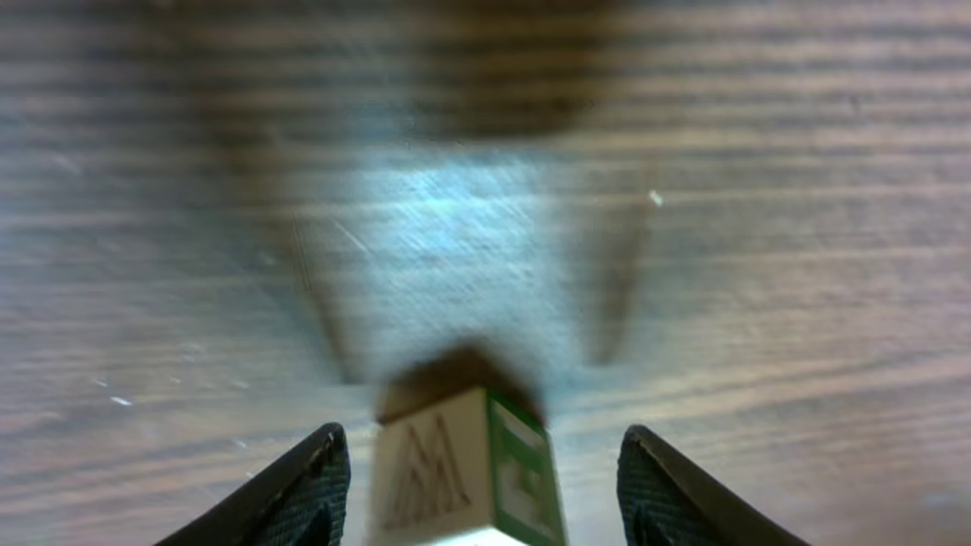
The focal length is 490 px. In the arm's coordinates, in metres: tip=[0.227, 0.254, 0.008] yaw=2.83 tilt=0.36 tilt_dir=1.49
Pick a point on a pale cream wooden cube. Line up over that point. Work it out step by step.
Pale cream wooden cube: at (463, 484)
Going straight down, the gripper lands at: (479, 451)
Error right in the picture ~ -0.004 m
Error up in the picture ~ 0.000 m
Picture right, in the arm's axes = (cos(yaw), sin(yaw)) = (cos(2.83), sin(2.83)) = (-0.952, 0.307)
Picture up, in the arm's axes = (-sin(yaw), cos(yaw)) = (-0.307, -0.952)
Move = error right * picture right + error up * picture up = -0.004 * (-0.952, 0.307) + 0.000 * (-0.307, -0.952) = (0.004, -0.001) m
Target = tip + move = (0.227, 0.254) + (0.004, -0.001) = (0.231, 0.253) m
Distance to move = sqrt(0.004**2 + (-0.001)**2) = 0.004 m
Lined up before the move (within 0.02 m)? 0.004 < 0.02, so yes
